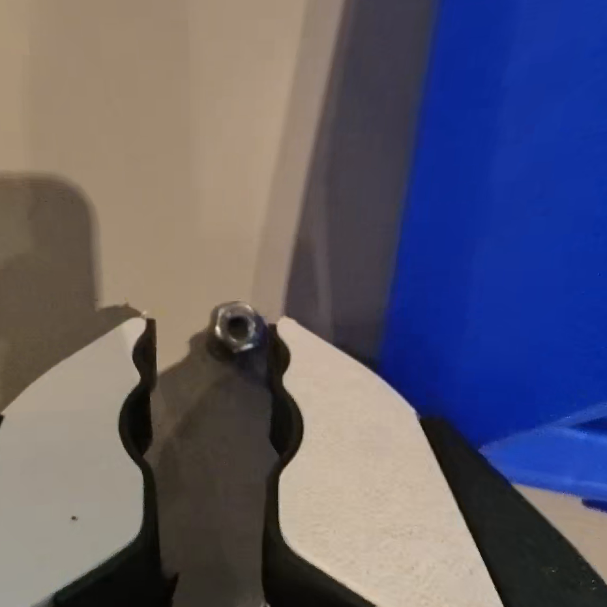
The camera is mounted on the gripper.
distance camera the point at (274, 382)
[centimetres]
11.6 cm
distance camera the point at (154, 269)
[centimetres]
15.7 cm
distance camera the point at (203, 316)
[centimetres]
15.9 cm
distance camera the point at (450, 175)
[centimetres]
15.6 cm
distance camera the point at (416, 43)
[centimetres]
20.6 cm
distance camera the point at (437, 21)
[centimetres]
20.6 cm
